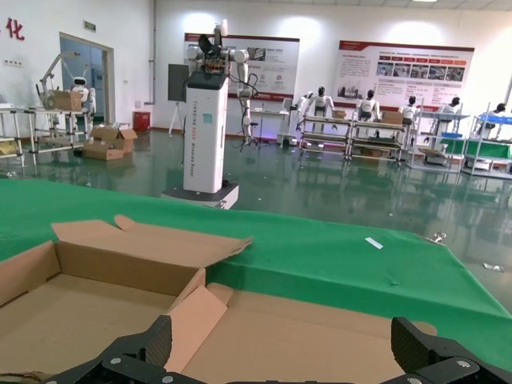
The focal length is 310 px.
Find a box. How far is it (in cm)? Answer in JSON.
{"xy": [390, 118], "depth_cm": 591.9}
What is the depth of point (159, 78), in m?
6.767
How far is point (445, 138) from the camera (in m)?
5.347
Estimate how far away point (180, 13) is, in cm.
639.9
